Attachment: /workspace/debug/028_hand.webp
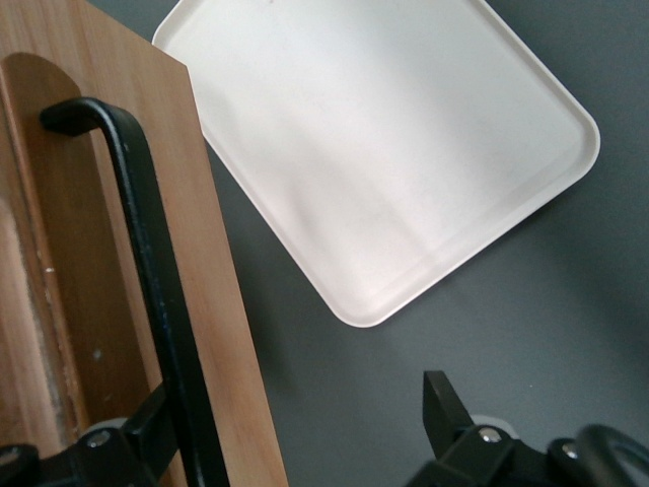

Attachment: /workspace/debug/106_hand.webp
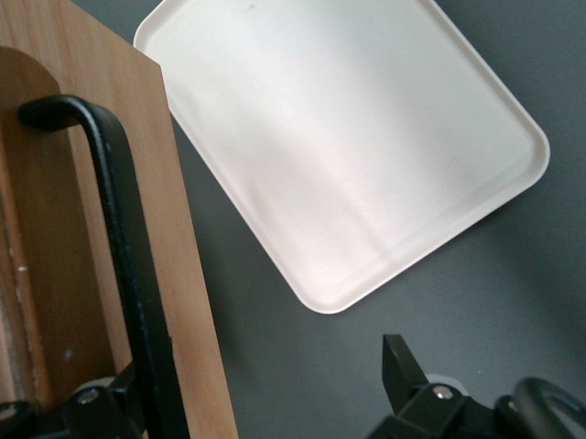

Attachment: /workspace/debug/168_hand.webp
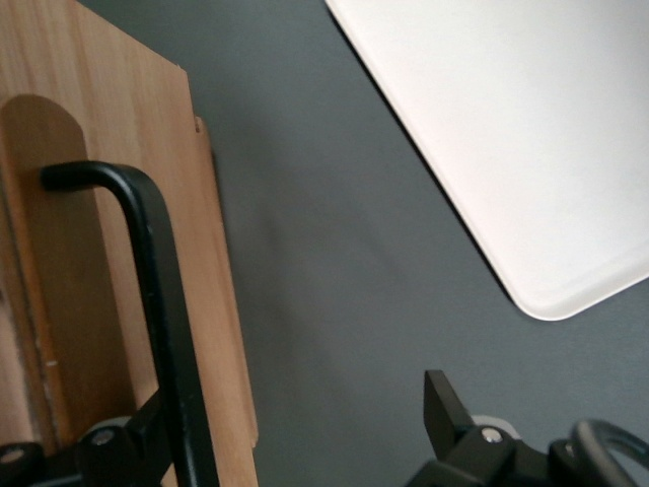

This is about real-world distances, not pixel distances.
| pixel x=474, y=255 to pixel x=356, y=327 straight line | 0.131 m |
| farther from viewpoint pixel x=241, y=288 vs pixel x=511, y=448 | pixel x=241, y=288 |
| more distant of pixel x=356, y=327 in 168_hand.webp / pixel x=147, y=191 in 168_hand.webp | pixel x=356, y=327 in 168_hand.webp |
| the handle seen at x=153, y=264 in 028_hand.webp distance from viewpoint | 0.118 m |
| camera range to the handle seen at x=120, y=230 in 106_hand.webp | 0.111 m |
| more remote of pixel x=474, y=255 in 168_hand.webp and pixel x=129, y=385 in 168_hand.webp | pixel x=474, y=255 in 168_hand.webp |
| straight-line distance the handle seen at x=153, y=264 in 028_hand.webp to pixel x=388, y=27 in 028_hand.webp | 0.322 m |
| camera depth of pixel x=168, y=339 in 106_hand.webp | 0.122 m |
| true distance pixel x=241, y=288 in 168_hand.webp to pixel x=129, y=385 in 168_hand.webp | 0.260 m |
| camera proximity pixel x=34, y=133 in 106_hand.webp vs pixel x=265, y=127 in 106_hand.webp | pixel x=34, y=133 in 106_hand.webp |
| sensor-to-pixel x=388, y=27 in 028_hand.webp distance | 0.347 m |
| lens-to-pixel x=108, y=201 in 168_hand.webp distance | 0.150 m |
